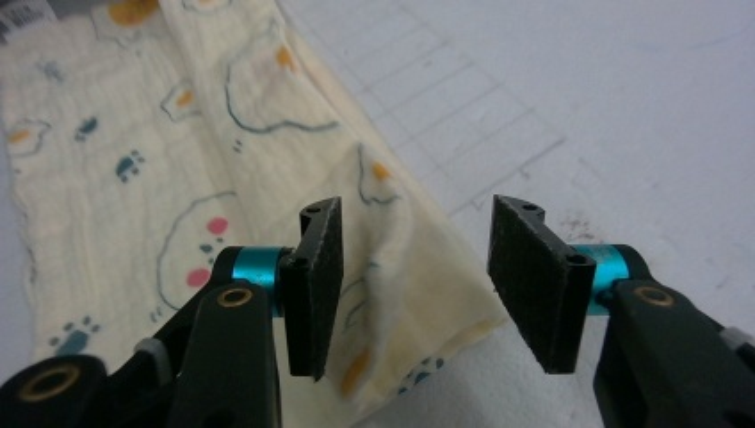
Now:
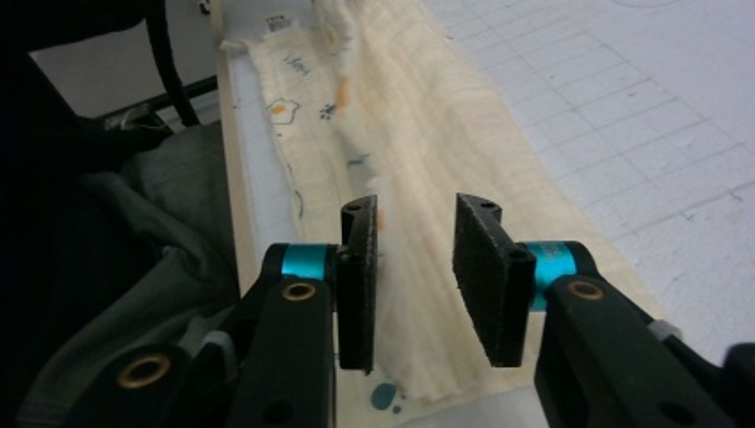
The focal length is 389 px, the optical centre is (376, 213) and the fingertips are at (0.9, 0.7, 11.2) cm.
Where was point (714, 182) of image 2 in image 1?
[505, 159]
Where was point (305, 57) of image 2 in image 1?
[61, 60]
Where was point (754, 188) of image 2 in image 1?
[541, 161]
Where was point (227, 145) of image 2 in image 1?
out of view
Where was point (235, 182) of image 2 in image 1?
out of view
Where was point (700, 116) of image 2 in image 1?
[494, 82]
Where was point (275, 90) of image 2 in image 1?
[19, 108]
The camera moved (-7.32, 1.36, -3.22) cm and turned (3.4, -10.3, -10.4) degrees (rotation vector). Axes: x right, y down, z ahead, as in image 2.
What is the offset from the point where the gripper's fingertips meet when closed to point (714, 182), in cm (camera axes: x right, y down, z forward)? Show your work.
Same point in image 1: (505, 159)
Lens distortion: small
Corrected for the turn = (505, 159) rotated by (-3.4, 10.3, 10.4) degrees = (594, 211)
Parallax in x = 594 − 714 = -120 px
Pixels from centre = 594 − 376 = 218 px
Depth = (focal length × move right − pixels from centre × move ahead) / parallax = (389 × (-7.32) − 218 × (-3.22)) / (-120) = (-2847.48 − (-701.96)) / (-120) = -2145.52 / (-120) = 17.9 cm
Right of the camera = (x − centre x) × depth / focal length = (714 − 376) × 17.9 / 389 = 15.6 cm
Down from the camera = (y − centre y) × depth / focal length = (182 − 213) × 17.9 / 389 = -1.4 cm
From the fingertips = (right, down, depth) − fingertips = (15.6, -1.4, 17.9) − (0.9, 0.7, 11.2) = (14.7, -2.1, 6.7) cm
If I closed now, would that point be between the fingertips? no
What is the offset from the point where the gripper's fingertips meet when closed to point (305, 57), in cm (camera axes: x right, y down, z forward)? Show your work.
Same point in image 1: (61, 60)
Lens distortion: small
Corrected for the turn = (61, 60) rotated by (-3.4, 10.3, 10.4) degrees = (193, 60)
Parallax in x = 193 − 305 = -112 px
Pixels from centre = 193 − 376 = -183 px
Depth = (focal length × move right − pixels from centre × move ahead) / parallax = (389 × (-7.32) − (-183) × (-3.22)) / (-112) = (-2847.48 − 589.26) / (-112) = -3436.74 / (-112) = 30.7 cm
Right of the camera = (x − centre x) × depth / focal length = (305 − 376) × 30.7 / 389 = -5.6 cm
Down from the camera = (y − centre y) × depth / focal length = (57 − 213) × 30.7 / 389 = -12.3 cm
From the fingertips = (right, down, depth) − fingertips = (-5.6, -12.3, 30.7) − (0.9, 0.7, 11.2) = (-6.5, -13.0, 19.5) cm
If I closed now, would that point be between the fingertips? no
